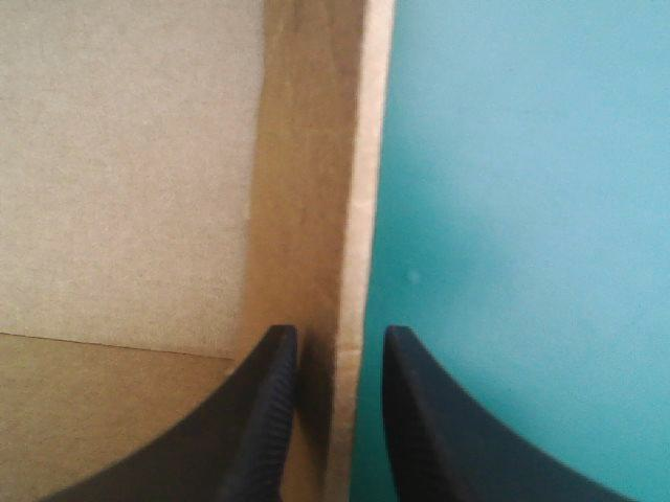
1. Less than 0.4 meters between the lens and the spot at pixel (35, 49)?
Yes.
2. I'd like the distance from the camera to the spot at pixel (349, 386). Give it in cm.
I'd say 10.0 centimeters.
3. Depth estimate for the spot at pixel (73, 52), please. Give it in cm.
Somewhere near 20.1 centimeters.
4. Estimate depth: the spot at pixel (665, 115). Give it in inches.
I'd estimate 7.2 inches.
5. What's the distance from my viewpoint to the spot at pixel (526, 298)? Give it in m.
I'd estimate 0.196 meters.
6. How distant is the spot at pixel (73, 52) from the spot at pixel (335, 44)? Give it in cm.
Best guess: 14.0 centimeters.
